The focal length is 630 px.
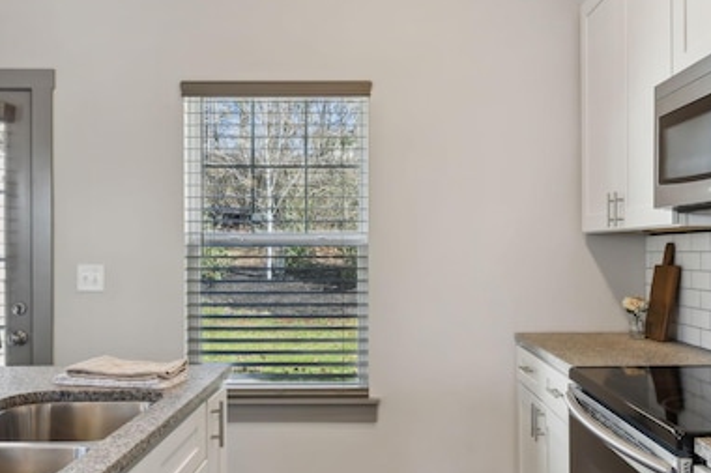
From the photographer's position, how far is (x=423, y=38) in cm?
294

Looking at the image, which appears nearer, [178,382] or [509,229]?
[178,382]

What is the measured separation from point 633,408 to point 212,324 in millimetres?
1994

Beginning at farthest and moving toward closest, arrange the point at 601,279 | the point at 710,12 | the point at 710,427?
the point at 601,279 > the point at 710,12 > the point at 710,427

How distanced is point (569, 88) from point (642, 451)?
196cm

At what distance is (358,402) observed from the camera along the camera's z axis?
9.41 ft

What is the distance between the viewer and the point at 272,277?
116 inches

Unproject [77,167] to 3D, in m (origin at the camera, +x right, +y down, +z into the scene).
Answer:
(-1.29, -0.32, 3.01)

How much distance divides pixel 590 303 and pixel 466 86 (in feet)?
3.82

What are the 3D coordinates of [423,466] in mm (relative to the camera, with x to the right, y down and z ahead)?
(320, 1072, 2889)

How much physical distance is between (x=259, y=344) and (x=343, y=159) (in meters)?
0.94

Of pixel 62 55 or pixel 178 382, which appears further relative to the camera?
pixel 62 55

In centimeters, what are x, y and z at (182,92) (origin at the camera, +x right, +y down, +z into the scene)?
(-79, -66, 296)

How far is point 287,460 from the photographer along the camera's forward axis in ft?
9.54

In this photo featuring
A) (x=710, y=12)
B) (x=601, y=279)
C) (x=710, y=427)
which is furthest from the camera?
(x=601, y=279)

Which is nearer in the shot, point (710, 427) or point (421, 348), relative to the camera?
point (710, 427)

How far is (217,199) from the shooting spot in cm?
297

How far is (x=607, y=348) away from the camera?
2387 millimetres

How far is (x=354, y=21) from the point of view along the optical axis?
2.95 m

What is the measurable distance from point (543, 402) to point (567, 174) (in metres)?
1.10

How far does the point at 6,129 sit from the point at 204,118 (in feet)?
3.03

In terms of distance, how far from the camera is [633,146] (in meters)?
2.30

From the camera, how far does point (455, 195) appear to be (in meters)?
2.92
